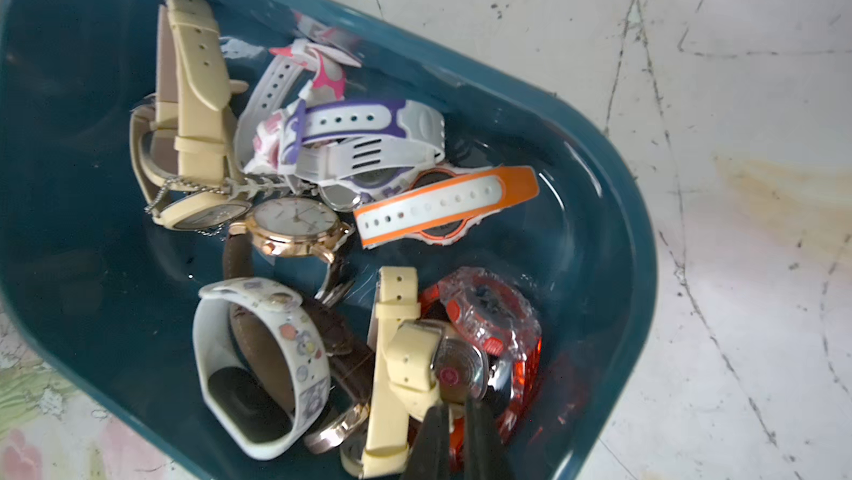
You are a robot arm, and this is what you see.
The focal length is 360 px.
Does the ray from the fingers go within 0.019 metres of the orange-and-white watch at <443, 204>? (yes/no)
no

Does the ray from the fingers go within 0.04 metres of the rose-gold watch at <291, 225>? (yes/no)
no

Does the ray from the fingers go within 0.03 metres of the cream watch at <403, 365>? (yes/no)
yes

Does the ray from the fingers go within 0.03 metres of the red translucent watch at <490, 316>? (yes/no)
yes

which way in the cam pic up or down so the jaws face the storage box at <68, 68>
Up, in its own frame.

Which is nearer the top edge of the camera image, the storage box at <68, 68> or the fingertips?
The storage box at <68, 68> is closer to the top edge than the fingertips.

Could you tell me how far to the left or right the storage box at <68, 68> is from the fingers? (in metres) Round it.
0.17 metres to the left.

